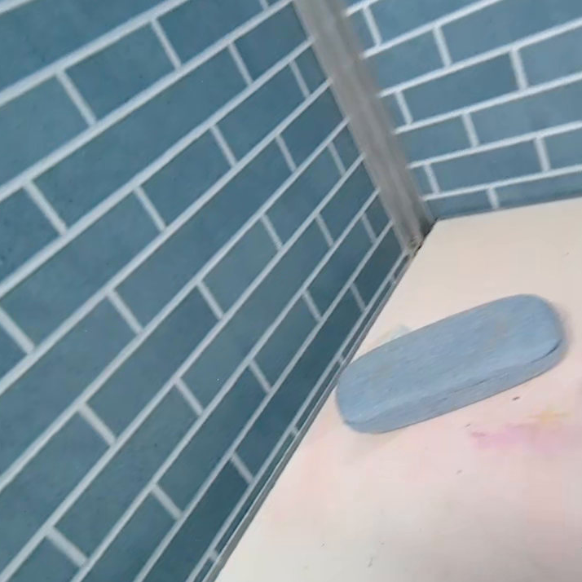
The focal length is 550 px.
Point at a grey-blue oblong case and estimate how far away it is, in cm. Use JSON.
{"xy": [451, 362], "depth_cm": 38.3}
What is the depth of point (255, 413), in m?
0.476
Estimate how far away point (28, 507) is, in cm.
33.8
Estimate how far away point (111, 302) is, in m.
0.382
